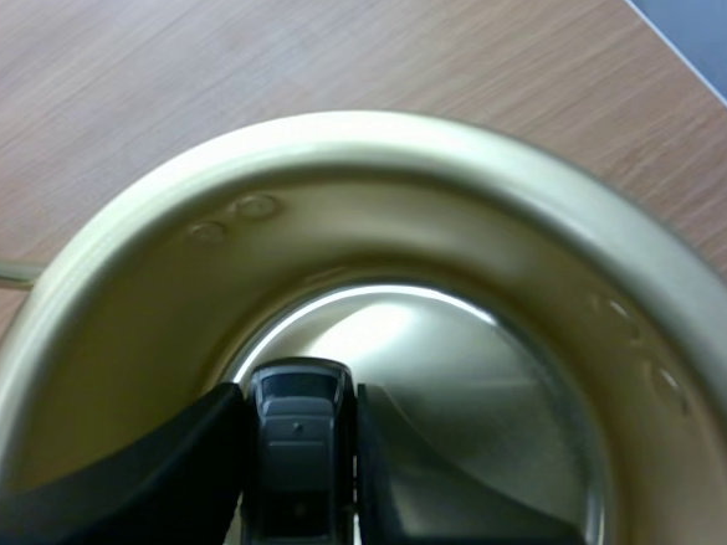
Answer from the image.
Operator: Please tell me the depth of the spot at 536,338 as seen from the camera. Roughly is fine.
Robot: Approximately 13 cm
Operator: What's the length of the vector from the small dark toy car at 296,446 to the spot at 536,355? Roughly is fine.
Robot: Approximately 7 cm
Operator: what is distance of the small dark toy car at 296,446 to the camera
Roughly is fine.
Robot: Approximately 10 cm
Operator: Work out how far the spot at 457,319 is from the camera's viewpoint. Roughly is fine.
Robot: Approximately 15 cm
Operator: Report the depth value at the spot at 22,253. Roughly is fine.
Robot: Approximately 21 cm
Operator: Which one is closer to the lens, the spot at 557,214 or the spot at 695,170, in this image?
Robot: The spot at 557,214
